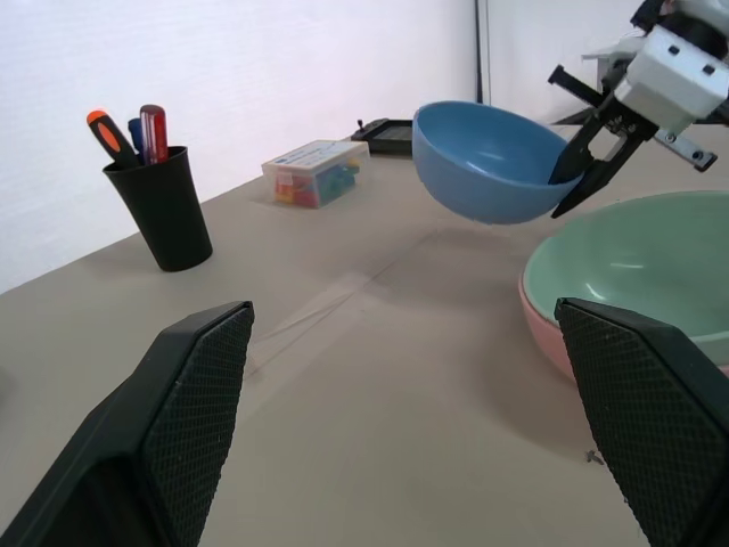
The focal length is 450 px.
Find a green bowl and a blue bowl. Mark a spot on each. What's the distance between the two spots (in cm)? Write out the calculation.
Green bowl: pixel (649, 256), depth ≈ 29.3 cm
Blue bowl: pixel (484, 158), depth ≈ 41.2 cm
Difference across the image ≈ 12.2 cm
Depth difference = 41.2 - 29.3 = 11.9 cm
Total distance = sqrt(difference across the image^2 + depth difference^2) = sqrt(12.2^2 + 11.9^2) = 17.0 cm
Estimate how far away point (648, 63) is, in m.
0.238
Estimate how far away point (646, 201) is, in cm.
27.9
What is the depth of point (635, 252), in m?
0.297
